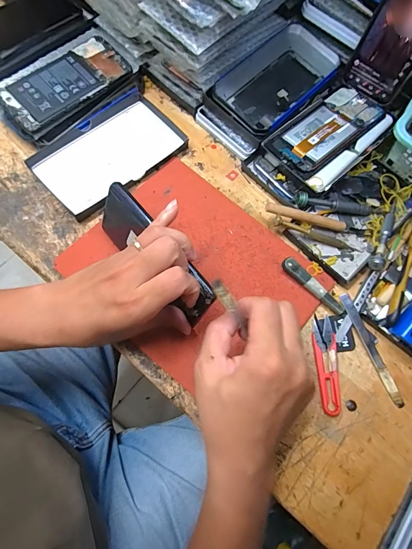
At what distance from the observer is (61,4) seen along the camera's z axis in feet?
1.508

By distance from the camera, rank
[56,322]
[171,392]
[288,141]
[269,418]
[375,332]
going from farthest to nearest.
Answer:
[288,141]
[375,332]
[171,392]
[56,322]
[269,418]

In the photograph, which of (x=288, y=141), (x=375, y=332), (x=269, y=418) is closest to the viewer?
(x=269, y=418)

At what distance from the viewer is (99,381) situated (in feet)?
1.702

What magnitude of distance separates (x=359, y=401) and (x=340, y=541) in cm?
12.4

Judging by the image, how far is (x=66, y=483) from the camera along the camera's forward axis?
1.095ft

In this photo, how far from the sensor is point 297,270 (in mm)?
367

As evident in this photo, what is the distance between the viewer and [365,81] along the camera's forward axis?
0.426 m

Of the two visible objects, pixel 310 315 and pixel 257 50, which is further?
pixel 257 50

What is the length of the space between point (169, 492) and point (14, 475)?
177mm

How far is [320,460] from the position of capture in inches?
12.60

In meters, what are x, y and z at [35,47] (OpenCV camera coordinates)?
(-0.224, -0.299, 0.431)

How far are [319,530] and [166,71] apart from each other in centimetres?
54.8

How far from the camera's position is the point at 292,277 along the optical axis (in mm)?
372

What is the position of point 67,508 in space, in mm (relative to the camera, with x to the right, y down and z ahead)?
(-132, 222, 310)

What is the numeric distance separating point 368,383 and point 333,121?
1.053 feet

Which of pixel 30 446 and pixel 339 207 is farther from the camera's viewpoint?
pixel 339 207

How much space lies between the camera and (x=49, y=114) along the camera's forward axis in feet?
1.323

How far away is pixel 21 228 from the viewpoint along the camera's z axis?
0.377 meters

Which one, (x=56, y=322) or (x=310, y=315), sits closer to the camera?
(x=56, y=322)

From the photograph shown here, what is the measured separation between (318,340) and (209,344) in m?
0.157

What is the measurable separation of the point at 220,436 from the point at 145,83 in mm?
456

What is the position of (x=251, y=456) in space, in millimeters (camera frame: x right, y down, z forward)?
(32, 128, 229)
